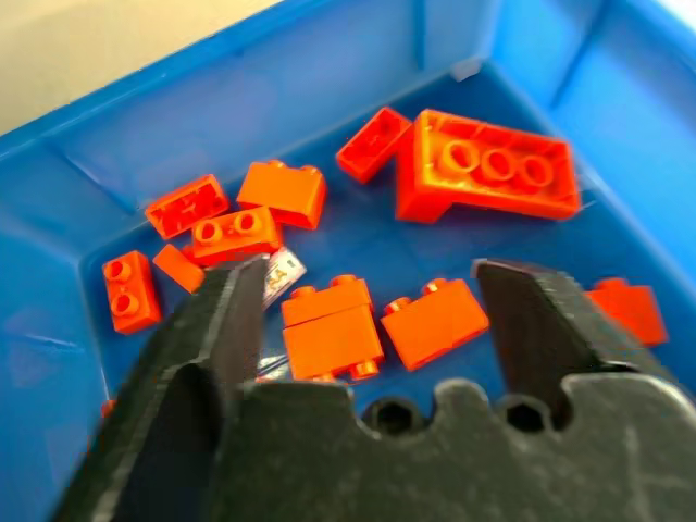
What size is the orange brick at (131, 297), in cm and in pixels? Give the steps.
Physical size ≈ 3.2 cm
Edge pixels: (121, 256), (140, 330)
Size in pixels = √((140 - 121)² + (330 - 256)²) = 76 px
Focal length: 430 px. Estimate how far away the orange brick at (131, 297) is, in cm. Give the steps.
Depth = focal length × physical size / size in pixels = 430 × 3.2 / 76 = 18.1 cm
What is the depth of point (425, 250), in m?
0.169
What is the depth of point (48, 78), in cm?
23.6
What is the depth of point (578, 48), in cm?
14.6
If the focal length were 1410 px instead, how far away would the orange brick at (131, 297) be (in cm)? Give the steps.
Depth = focal length × physical size / size in pixels = 1410 × 3.2 / 76 = 59.4 cm
